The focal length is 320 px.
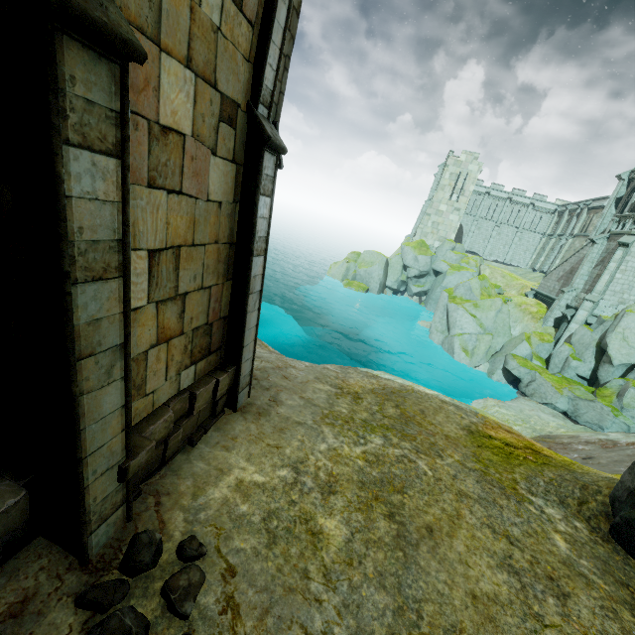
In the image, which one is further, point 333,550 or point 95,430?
point 333,550

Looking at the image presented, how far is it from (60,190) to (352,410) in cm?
820

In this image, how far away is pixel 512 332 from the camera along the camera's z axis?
29.1 meters

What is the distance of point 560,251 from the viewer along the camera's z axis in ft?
153

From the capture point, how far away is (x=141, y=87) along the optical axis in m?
3.54

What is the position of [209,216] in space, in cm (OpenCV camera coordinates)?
(-181, -169, 532)

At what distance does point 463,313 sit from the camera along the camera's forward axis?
93.9 feet

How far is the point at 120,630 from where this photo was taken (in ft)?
10.8

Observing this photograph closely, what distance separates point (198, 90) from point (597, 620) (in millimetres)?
10084

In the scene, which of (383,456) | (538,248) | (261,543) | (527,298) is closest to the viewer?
(261,543)

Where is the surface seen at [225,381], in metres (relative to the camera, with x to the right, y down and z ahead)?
(-1.95, 1.36, 6.74)

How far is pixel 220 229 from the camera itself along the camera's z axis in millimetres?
5727

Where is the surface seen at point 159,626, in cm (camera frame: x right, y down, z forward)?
(-183, 357, 367)

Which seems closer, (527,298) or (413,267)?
(527,298)

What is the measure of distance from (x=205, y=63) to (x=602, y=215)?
40645mm

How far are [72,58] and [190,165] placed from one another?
2.07 metres

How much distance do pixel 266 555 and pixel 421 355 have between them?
27714 millimetres

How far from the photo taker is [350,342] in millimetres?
33594

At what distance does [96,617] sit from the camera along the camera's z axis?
3566 mm

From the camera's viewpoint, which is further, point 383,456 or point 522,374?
point 522,374

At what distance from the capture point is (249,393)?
7957 mm

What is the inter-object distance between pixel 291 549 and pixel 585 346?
26.0m

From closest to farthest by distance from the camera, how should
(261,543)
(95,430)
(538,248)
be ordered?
1. (95,430)
2. (261,543)
3. (538,248)
